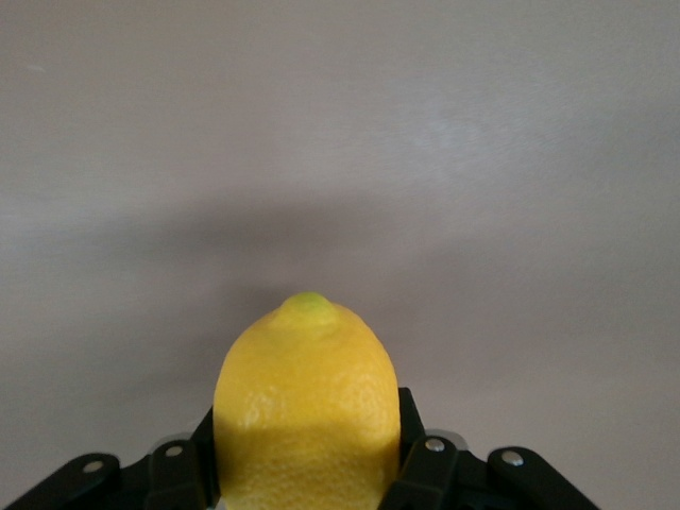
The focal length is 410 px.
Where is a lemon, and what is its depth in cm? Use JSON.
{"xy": [305, 408], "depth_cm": 11.3}
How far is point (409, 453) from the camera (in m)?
0.111
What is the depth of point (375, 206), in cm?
22.4
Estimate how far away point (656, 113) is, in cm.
21.4
